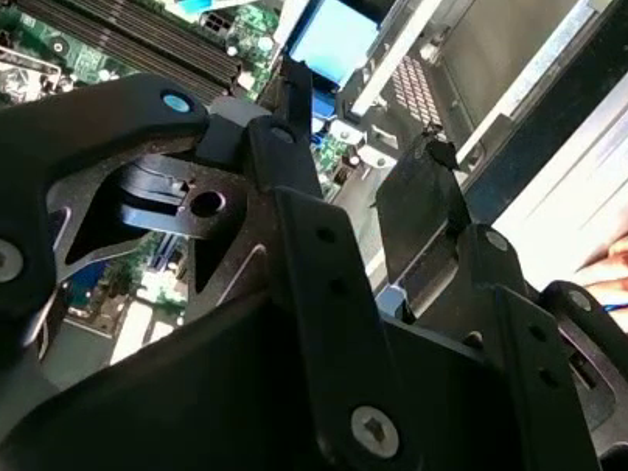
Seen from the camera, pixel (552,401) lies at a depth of 8.4 cm.
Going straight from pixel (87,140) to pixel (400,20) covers 15.4 cm.
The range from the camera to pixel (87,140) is 8.7 cm.
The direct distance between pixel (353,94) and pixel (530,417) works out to 16.7 cm.
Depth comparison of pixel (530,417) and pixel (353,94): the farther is pixel (353,94).
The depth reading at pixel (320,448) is 6.2 cm.
